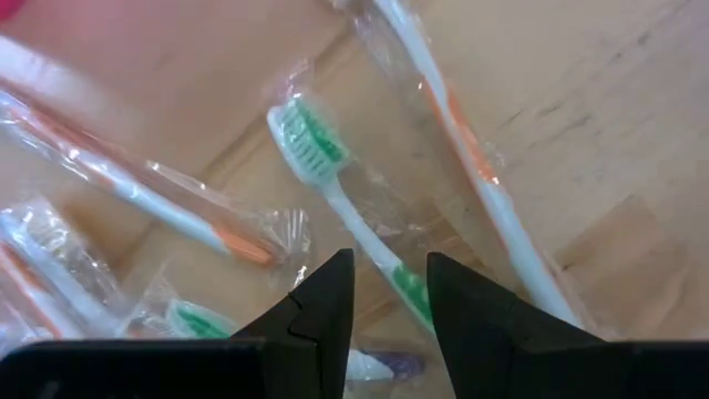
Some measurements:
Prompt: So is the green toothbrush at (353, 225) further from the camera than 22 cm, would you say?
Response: no

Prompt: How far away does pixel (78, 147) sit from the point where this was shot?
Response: about 13.8 cm

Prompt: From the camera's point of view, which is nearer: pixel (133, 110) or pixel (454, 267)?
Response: pixel (454, 267)

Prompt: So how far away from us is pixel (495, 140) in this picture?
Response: about 11.4 cm

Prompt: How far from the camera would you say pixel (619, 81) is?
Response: about 10.8 cm

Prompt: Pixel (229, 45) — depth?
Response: about 12.7 cm

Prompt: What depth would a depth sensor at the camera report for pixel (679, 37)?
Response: about 10.5 cm

